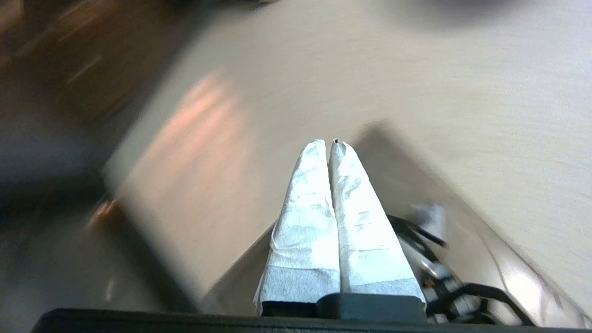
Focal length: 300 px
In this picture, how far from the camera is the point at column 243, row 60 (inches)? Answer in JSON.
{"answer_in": 16.4}
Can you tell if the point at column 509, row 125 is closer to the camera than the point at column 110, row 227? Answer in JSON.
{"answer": true}
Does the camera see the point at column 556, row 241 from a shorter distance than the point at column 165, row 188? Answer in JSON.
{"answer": true}
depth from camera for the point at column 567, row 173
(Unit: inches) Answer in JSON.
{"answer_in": 12.5}
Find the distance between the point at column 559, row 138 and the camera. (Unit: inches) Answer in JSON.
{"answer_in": 12.5}
